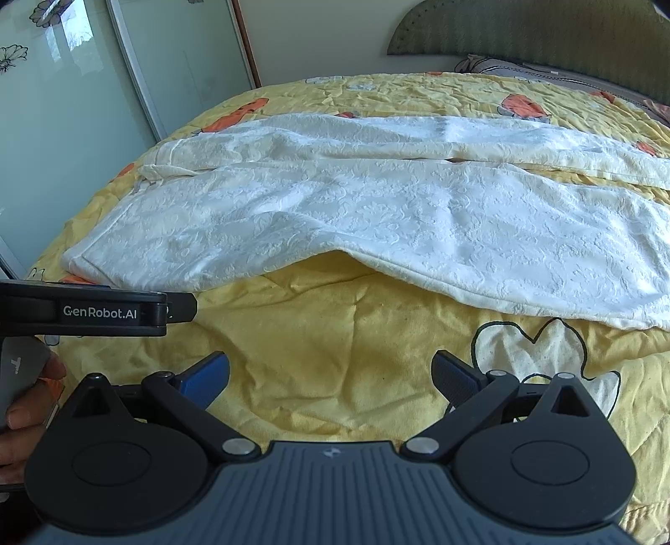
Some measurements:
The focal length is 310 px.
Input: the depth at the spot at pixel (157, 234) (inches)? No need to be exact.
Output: 12
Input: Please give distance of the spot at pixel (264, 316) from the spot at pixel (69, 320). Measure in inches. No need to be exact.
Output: 5
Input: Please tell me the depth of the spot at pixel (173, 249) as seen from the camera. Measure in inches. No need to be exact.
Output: 10
